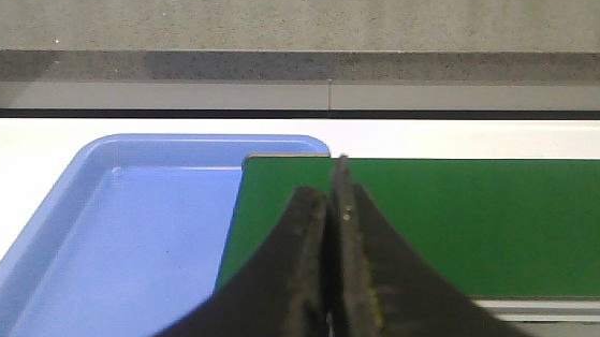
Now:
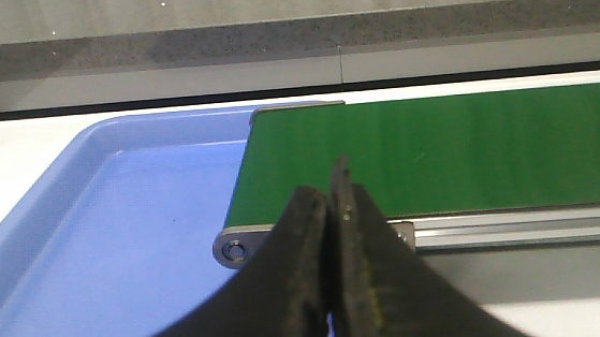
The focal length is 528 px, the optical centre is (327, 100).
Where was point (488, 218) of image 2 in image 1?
hidden
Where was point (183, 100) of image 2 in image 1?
[177, 113]
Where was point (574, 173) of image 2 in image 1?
[524, 262]
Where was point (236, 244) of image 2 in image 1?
hidden
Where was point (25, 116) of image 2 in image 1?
[24, 115]
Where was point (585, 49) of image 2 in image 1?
[557, 101]
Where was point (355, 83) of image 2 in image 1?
[342, 111]
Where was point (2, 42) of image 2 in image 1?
[6, 48]
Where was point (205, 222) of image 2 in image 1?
[195, 255]
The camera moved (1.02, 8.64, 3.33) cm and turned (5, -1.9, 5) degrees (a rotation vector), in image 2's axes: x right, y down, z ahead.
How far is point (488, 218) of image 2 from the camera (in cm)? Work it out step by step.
Match in image 1: hidden, so can't triangulate
Depth ~ 29.8 cm
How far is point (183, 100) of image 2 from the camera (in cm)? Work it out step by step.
Match in image 1: (177, 113)
Lens distortion: small
Without the rotation = (177, 113) rotated by (-5, 1.9, -5) degrees = (198, 171)
Parallax in y = 171 - 100 = 71 px
Pixels from centre = 171 - 100 = 71 px
Depth = (focal length * move down - pixels from centre * move ahead) / parallax = (528 * 8.64 - 71 * 3.33) / 71 = (4561.92 - 236.43) / 71 = 4325.49 / 71 = 60.9 cm
